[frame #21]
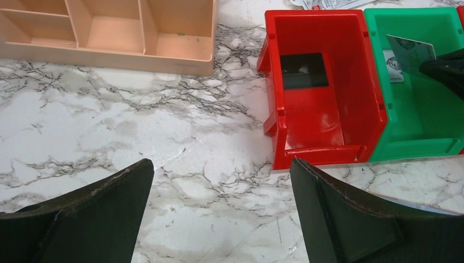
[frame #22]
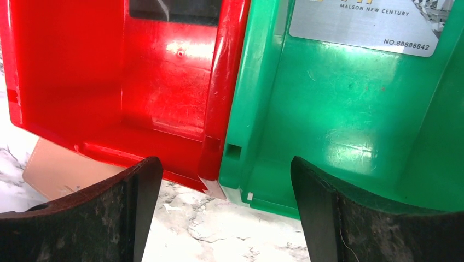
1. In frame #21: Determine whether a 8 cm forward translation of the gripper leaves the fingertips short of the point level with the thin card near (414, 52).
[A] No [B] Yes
B
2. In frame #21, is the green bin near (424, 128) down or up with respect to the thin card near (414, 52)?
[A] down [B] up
A
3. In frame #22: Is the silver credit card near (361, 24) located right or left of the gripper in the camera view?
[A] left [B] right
B
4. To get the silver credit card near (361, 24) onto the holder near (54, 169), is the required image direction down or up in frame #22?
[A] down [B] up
A
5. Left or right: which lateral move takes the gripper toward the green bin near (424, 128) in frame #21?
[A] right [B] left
A
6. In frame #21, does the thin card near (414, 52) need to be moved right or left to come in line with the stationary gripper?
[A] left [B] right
A
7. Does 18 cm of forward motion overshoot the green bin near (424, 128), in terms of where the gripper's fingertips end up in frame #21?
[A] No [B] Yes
B
